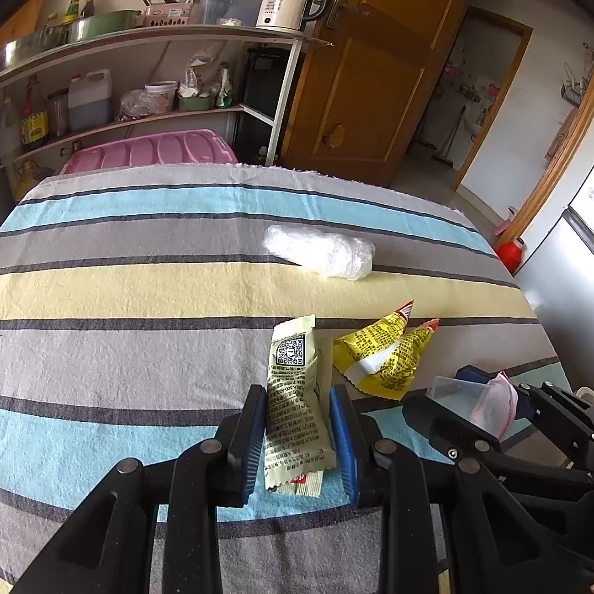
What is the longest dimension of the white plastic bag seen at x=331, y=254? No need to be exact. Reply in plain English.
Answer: Roughly 74 mm at its longest.
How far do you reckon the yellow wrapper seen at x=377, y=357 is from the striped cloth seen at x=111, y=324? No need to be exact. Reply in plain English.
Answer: approx 147 mm
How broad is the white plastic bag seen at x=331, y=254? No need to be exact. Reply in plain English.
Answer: Just about 26 mm.
